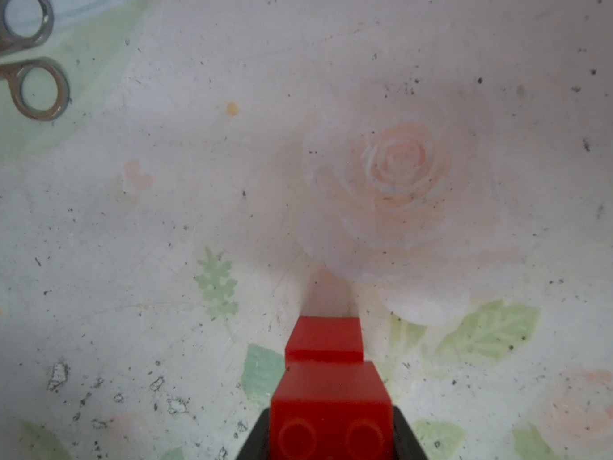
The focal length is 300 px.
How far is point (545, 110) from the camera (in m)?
0.144
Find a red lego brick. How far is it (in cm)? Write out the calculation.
Location: (331, 407)
Edge pixels: (269, 432), (392, 433)
Size in pixels = sqrt((392 - 269)^2 + (433 - 432)^2) = 123 px
True size: about 3.1 cm
Distance from the camera = focal length * true size / size in pixels = 300 * 3.1 / 123 = 7.6 cm
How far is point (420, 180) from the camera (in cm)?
15.0
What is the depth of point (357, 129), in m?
0.150
